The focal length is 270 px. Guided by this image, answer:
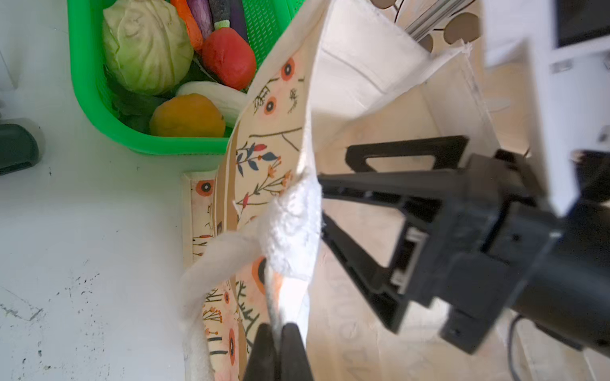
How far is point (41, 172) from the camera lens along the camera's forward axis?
0.799 feet

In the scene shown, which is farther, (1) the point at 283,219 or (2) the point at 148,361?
(2) the point at 148,361

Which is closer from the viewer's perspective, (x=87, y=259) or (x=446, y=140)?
(x=446, y=140)

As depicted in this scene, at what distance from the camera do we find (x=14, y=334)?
207 millimetres

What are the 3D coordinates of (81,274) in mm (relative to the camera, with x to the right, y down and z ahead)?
(-222, 78, 244)

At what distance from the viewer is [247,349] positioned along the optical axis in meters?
0.129

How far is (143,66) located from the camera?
263 mm

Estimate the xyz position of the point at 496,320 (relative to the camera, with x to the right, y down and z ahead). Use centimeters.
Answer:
(7.0, 4.5, 10.7)

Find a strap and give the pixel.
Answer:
(212, 254)

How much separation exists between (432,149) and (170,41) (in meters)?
0.271

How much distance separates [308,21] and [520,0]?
8.1 cm

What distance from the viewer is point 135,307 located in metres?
0.264

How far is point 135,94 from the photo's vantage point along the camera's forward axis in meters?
0.293

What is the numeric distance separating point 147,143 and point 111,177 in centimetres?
9.6

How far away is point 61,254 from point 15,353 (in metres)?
0.080

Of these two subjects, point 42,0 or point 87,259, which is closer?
point 87,259

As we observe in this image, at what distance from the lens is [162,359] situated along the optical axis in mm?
268

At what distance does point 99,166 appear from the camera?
276 millimetres
